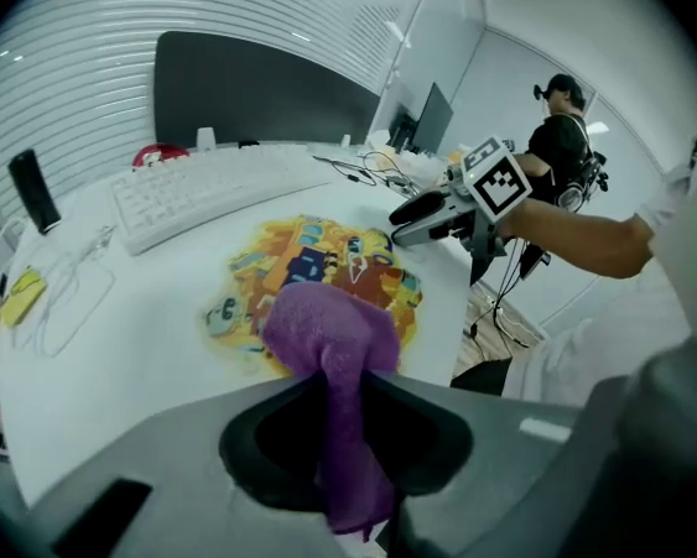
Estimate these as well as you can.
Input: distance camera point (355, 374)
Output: 9cm
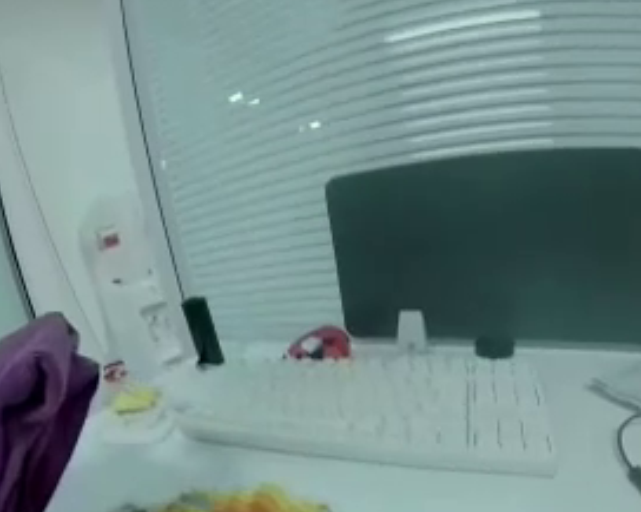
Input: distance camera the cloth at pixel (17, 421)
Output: 11cm
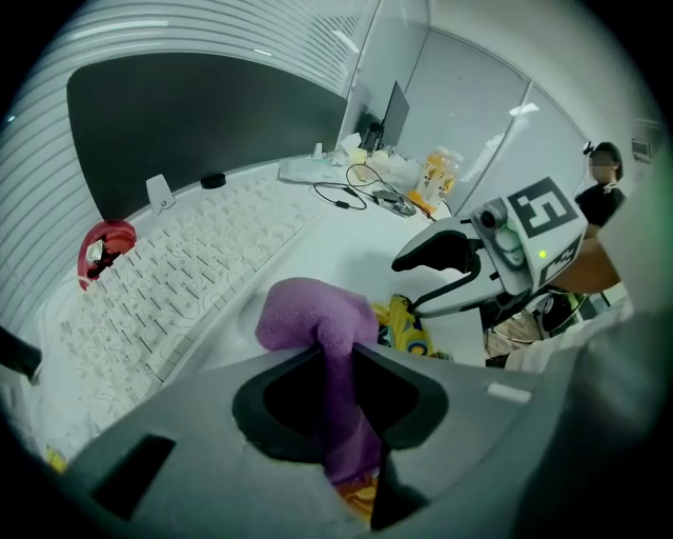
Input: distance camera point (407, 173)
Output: 47cm
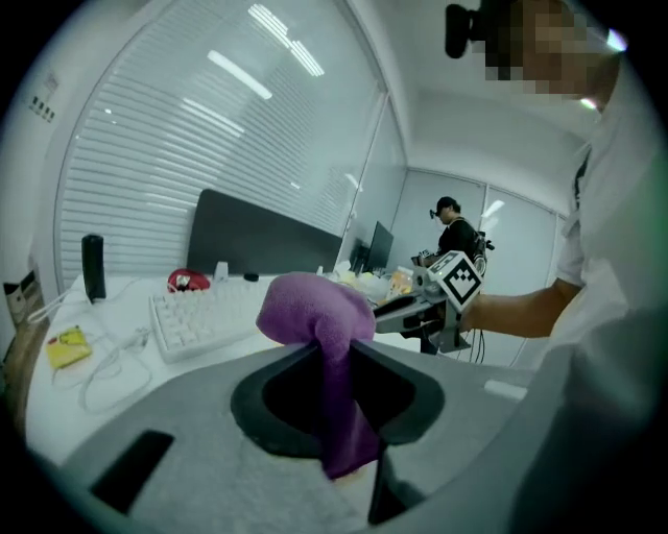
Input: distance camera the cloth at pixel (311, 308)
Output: 10cm
